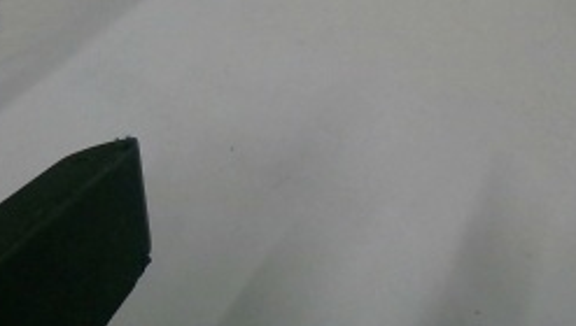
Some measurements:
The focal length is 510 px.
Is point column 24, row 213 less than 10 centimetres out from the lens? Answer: yes
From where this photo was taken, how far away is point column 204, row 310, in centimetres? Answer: 12.6 centimetres
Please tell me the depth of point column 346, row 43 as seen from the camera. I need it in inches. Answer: 7.1 inches
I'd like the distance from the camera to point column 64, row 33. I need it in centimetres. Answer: 17.8 centimetres
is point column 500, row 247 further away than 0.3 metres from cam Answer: no
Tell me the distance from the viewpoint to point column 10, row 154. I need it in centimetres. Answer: 15.0 centimetres
